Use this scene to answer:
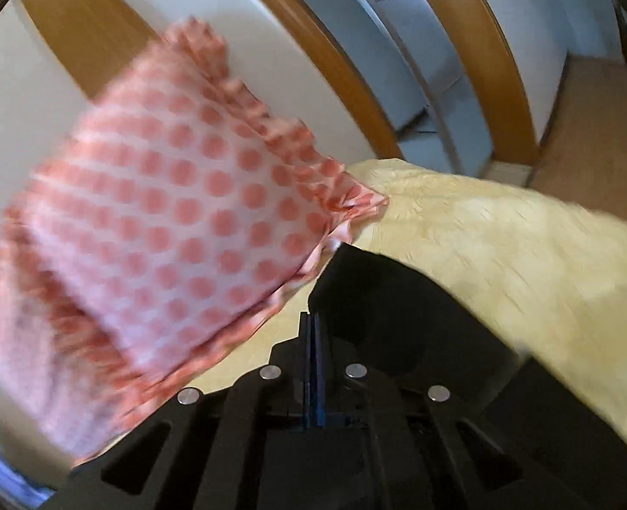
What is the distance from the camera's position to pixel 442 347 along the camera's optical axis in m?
0.151

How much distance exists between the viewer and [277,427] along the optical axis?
0.066 metres

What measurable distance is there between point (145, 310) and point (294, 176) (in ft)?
0.765

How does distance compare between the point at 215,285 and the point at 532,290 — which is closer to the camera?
the point at 532,290

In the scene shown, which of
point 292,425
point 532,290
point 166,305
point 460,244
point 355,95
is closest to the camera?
point 292,425

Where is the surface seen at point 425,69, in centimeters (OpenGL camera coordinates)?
(50.7, 83.1, -89.1)

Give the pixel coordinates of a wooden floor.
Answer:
[592, 124]

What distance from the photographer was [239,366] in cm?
26.3

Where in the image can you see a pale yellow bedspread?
(506, 248)

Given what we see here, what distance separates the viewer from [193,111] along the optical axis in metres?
0.233

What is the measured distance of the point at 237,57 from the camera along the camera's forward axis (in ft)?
1.148

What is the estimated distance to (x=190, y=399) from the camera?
6.3cm

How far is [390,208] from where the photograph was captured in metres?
0.278

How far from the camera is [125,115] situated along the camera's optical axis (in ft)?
0.694

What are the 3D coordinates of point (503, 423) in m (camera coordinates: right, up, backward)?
(0.106, -0.094, -0.095)

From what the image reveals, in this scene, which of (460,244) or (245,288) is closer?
(460,244)

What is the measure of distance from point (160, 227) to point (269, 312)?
0.153m

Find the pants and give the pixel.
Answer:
[399,309]

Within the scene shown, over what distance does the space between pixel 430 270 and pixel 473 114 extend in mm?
1426

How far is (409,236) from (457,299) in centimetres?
8.8
